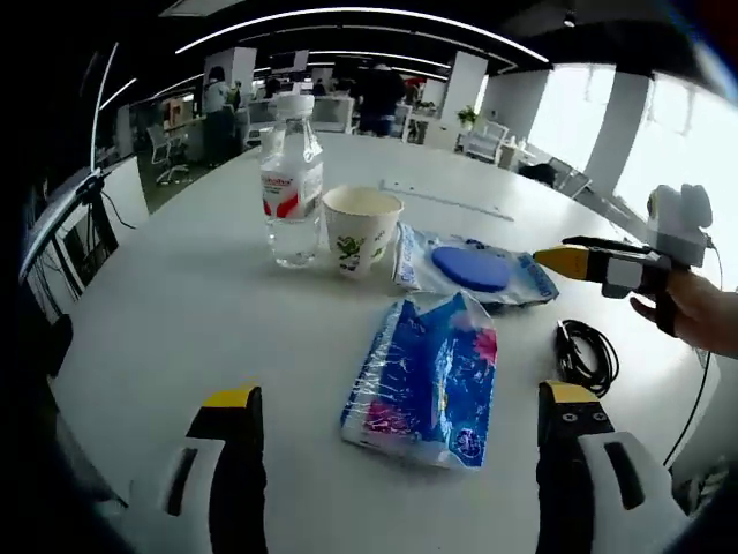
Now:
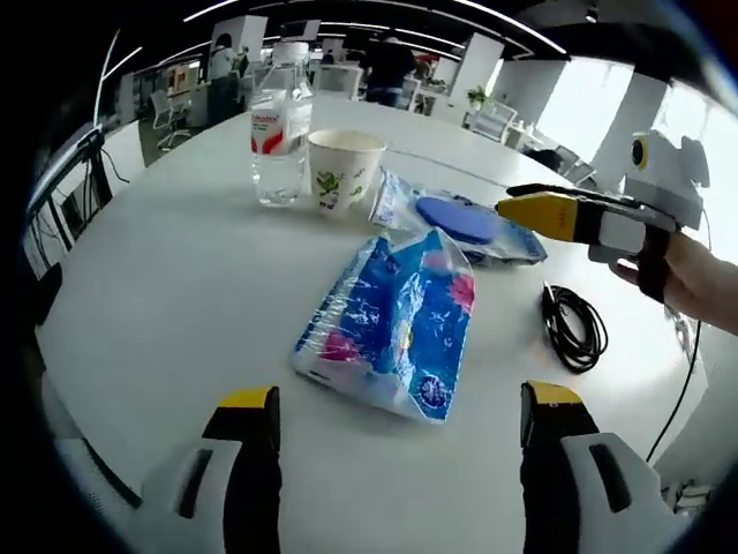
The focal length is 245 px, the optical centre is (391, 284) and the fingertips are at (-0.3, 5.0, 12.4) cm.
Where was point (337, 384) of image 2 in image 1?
[385, 448]
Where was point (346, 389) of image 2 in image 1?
[394, 452]
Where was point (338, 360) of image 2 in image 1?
[384, 427]
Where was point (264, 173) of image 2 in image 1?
[280, 235]
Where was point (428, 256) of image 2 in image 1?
[454, 318]
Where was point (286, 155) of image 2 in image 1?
[302, 218]
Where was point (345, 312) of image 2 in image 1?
[382, 379]
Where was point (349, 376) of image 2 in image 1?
[396, 441]
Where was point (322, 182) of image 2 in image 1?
[342, 247]
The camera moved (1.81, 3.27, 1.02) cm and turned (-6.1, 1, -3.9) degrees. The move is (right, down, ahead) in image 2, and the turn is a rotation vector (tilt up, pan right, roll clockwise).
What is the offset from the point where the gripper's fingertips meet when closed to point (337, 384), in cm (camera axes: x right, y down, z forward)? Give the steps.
Same point in image 1: (385, 448)
Lens distortion: significant, but it mostly cancels in the depth
Without the rotation = (385, 448) rotated by (6.1, -1, 3.9) degrees = (372, 412)
Shift in x = 372 - 337 = 35 px
Pixels from centre = 372 - 391 = -19 px
Depth = (focal length · move right - pixels from centre · move ahead) / shift = (245 · 1.81 - (-19) · 1.02) / 35 = (443.45 - (-19.38)) / 35 = 462.83 / 35 = 13.2 cm
Right of the camera ≈ -3.2 cm
Down from the camera ≈ 5.8 cm
Offset = (right, down, depth) - fingertips = (-3.2, 5.8, 13.2) - (-0.3, 5.0, 12.4) = (-2.9, 0.8, 0.8) cm
Between the fingers? maybe
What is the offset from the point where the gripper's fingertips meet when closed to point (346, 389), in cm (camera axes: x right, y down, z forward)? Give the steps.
Same point in image 1: (394, 452)
Lens distortion: significant, but it mostly cancels in the depth
Without the rotation = (394, 452) rotated by (6.1, -1, 3.9) degrees = (380, 416)
Shift in x = 380 - 346 = 34 px
Pixels from centre = 380 - 391 = -11 px
Depth = (focal length · move right - pixels from centre · move ahead) / shift = (245 · 1.81 - (-11) · 1.02) / 34 = (443.45 - (-11.22)) / 34 = 454.67 / 34 = 13.4 cm
Right of the camera ≈ -2.7 cm
Down from the camera ≈ 6.2 cm
Offset = (right, down, depth) - fingertips = (-2.7, 6.2, 13.4) - (-0.3, 5.0, 12.4) = (-2.4, 1.2, 1.0) cm
Between the fingers? maybe
